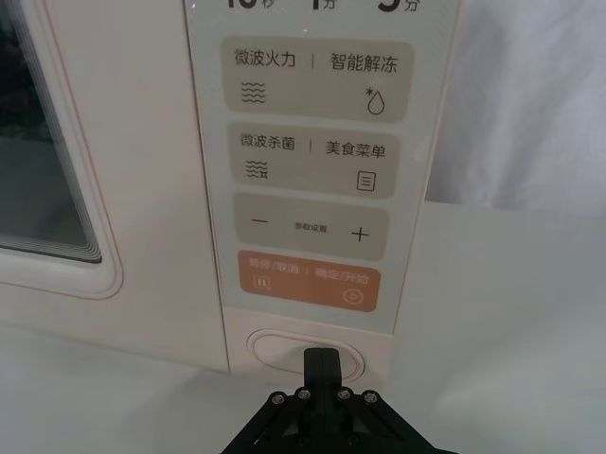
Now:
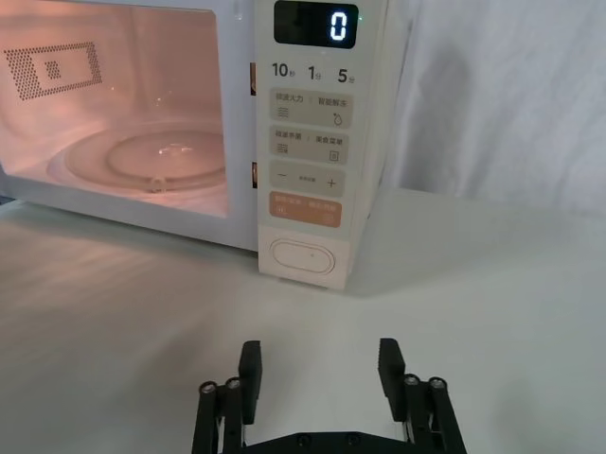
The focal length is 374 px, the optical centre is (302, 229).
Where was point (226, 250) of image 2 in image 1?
hidden
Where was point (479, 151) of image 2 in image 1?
[516, 147]
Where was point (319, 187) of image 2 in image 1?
[335, 243]
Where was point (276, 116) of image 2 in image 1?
[238, 103]
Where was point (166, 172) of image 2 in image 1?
hidden
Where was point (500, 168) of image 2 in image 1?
[543, 167]
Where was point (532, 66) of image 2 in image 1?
[592, 28]
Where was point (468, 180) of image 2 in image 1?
[501, 184]
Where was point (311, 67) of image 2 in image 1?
out of view
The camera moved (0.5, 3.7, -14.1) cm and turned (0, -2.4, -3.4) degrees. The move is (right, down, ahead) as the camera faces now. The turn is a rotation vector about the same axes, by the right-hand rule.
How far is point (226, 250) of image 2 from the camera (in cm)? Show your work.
Same point in image 1: hidden, so can't triangulate
Depth ~ 38.9 cm
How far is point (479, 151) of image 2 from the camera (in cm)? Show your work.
Same point in image 1: (516, 147)
Lens distortion: small
Corrected for the turn = (516, 147) rotated by (0, 2.4, 3.4) degrees = (542, 159)
Shift in x = 542 - 479 = 63 px
Pixels from centre = 542 - 302 = 240 px
Depth = (focal length * move right - pixels from centre * move ahead) / shift = (374 * 0.5 - 240 * (-14.1)) / 63 = (187 - (-3384)) / 63 = 3571 / 63 = 56.7 cm
